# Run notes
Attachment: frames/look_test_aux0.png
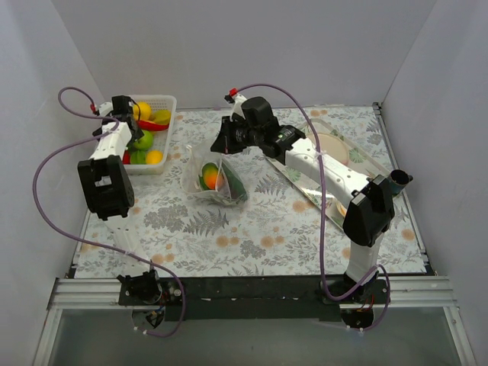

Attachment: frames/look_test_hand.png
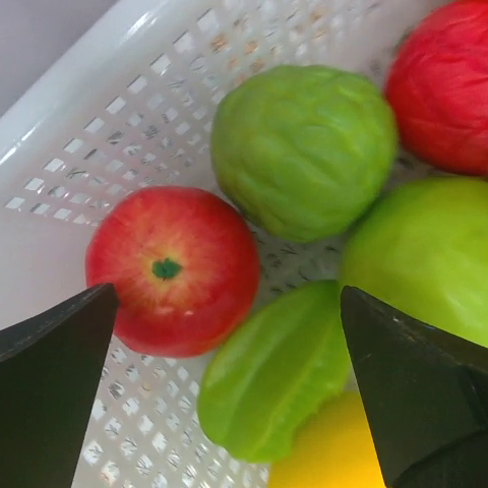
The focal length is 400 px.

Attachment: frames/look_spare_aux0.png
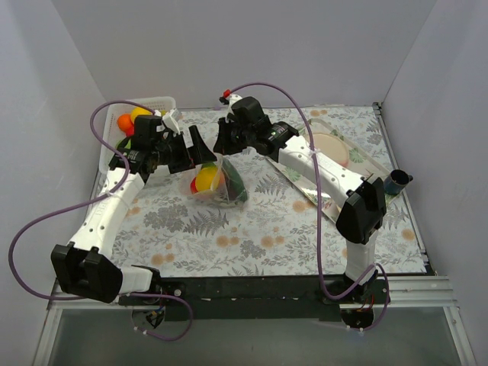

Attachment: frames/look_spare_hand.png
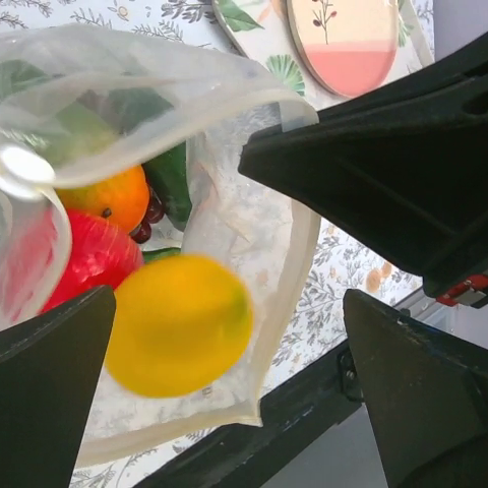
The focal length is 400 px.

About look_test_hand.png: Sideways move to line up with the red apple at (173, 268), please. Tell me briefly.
Roughly 0.020 m left.
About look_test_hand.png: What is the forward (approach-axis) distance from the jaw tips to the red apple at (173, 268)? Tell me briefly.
About 0.009 m, forward only.
